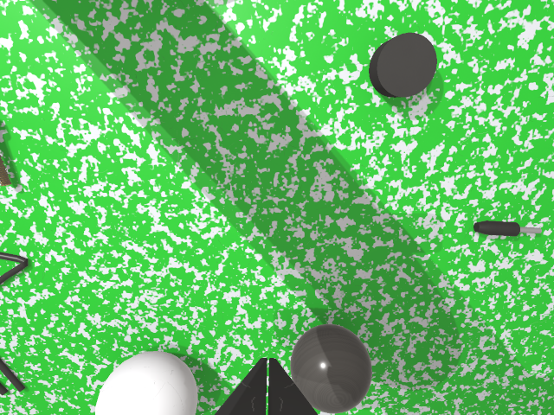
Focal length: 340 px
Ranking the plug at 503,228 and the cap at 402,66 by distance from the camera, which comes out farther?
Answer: plug
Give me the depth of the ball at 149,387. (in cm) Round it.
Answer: 21
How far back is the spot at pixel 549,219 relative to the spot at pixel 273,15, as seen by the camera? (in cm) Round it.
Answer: 4
